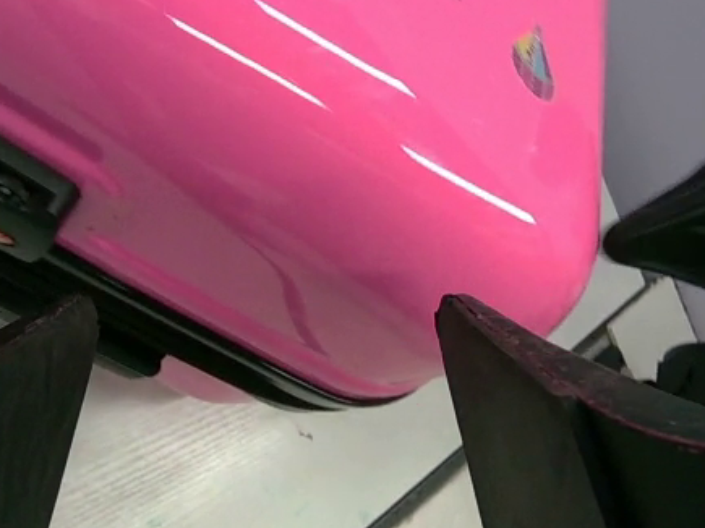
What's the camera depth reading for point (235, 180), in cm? 15.0 centimeters.
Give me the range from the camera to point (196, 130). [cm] 14.1 centimeters.
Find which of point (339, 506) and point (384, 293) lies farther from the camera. Point (339, 506).
